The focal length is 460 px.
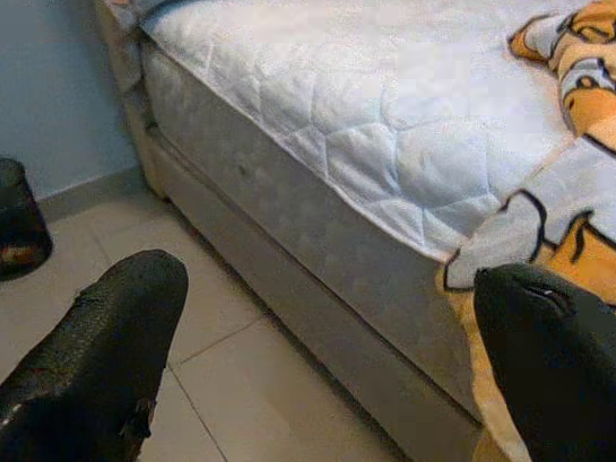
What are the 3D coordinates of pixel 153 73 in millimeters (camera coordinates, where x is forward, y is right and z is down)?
(1062, -357, -360)

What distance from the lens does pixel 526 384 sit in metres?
0.081

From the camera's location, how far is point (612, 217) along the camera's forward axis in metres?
0.352

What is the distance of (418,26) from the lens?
827 mm

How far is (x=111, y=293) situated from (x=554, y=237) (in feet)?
1.261

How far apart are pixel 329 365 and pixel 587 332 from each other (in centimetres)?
85.8

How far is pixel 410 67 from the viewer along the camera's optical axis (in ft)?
2.222

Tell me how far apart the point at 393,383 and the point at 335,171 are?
32.9cm

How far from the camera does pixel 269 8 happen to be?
96.6cm

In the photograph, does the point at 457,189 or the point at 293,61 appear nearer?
the point at 457,189

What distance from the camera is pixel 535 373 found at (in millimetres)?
79

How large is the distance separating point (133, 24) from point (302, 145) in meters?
0.608

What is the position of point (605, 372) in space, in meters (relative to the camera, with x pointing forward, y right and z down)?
(0.065, 0.041, 0.020)

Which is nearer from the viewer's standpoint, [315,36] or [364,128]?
[364,128]

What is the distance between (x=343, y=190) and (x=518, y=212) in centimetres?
24.0

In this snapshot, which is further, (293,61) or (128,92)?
(128,92)

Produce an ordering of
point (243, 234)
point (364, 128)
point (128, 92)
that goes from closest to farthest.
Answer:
point (364, 128) < point (243, 234) < point (128, 92)

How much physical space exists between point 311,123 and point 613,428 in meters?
0.616

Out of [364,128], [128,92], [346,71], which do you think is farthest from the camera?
[128,92]

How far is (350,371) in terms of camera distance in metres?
0.823

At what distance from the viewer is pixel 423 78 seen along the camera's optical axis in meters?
0.644

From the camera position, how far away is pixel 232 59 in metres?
0.813

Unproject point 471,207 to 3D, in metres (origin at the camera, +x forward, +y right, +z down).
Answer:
(0.493, 0.172, -0.024)
